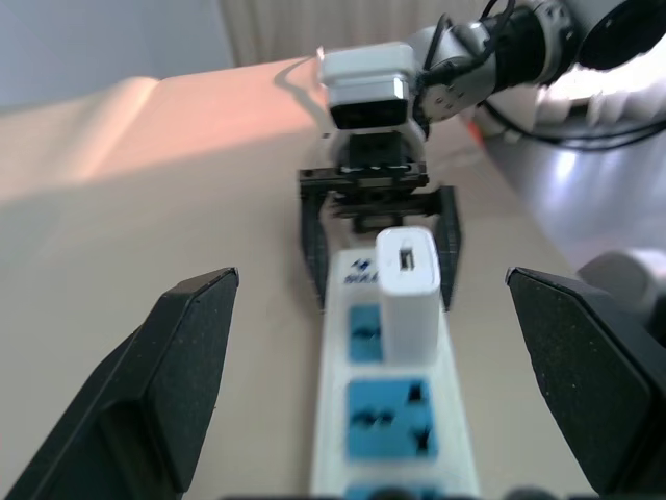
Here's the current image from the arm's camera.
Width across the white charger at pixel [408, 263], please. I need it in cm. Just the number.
2.2

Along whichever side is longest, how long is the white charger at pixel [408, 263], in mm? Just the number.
60

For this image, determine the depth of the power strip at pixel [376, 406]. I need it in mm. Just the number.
169

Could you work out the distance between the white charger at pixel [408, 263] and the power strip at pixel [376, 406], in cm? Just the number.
6.1

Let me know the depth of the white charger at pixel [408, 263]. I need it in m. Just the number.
0.163

